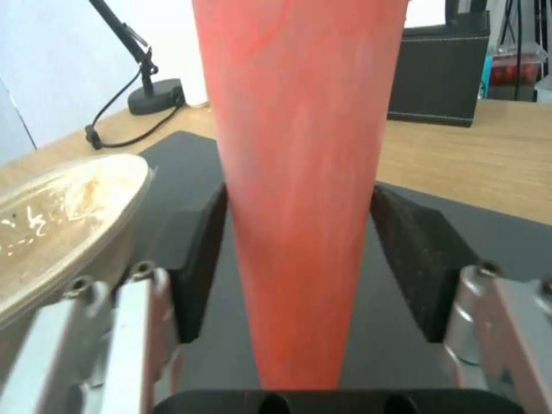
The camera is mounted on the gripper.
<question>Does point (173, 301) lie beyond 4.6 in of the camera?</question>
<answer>no</answer>
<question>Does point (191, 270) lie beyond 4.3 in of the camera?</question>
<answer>no</answer>
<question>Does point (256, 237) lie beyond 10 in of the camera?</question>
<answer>no</answer>
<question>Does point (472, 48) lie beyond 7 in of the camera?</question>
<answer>yes</answer>
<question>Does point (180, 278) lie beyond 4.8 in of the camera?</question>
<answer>no</answer>
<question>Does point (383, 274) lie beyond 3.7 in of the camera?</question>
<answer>yes</answer>
